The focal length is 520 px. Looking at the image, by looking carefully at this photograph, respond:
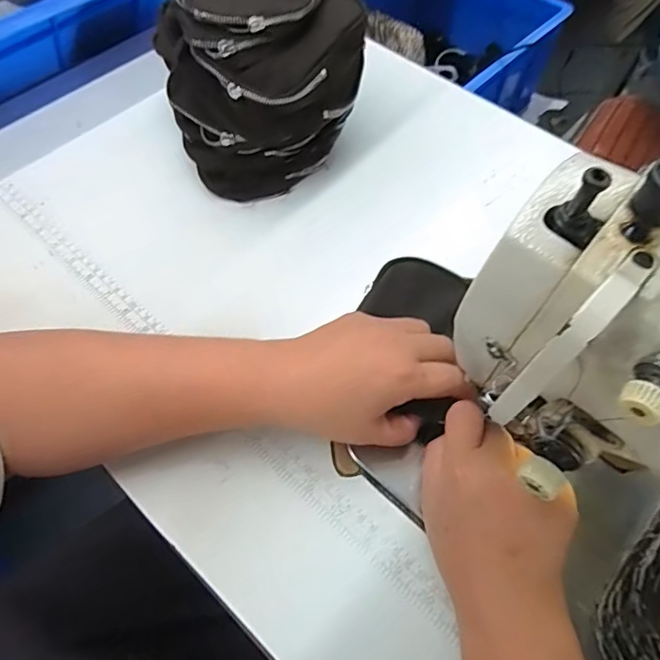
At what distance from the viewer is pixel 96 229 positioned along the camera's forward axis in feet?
1.507

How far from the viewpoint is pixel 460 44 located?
110.5 cm

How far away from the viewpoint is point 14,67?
51.2 centimetres

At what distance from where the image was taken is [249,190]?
48.0cm

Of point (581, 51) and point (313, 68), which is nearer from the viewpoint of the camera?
point (313, 68)

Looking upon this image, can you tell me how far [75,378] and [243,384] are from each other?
10.5cm

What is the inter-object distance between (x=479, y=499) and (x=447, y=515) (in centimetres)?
2.2

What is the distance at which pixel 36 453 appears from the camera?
330mm

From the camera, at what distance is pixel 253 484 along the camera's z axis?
36.5 centimetres

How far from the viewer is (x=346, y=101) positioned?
461mm

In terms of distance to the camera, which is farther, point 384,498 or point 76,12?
point 76,12

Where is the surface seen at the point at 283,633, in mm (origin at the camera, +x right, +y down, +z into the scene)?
(-29, 185, 327)

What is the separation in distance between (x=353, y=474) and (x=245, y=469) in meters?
0.077

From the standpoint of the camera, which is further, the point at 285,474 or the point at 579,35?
the point at 579,35

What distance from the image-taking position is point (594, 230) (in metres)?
0.201

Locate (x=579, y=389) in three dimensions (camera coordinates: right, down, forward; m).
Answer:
(0.104, 0.025, 0.221)

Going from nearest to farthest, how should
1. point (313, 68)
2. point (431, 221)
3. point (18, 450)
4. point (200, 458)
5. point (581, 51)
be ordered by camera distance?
1. point (18, 450)
2. point (200, 458)
3. point (313, 68)
4. point (431, 221)
5. point (581, 51)

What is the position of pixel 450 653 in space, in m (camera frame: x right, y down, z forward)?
(0.072, 0.194, 0.325)

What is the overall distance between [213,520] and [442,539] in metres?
0.152

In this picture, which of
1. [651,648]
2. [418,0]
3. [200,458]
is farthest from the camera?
[418,0]

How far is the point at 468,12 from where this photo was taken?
1052mm

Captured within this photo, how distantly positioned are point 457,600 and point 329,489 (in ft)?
0.350

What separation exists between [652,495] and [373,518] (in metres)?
0.193
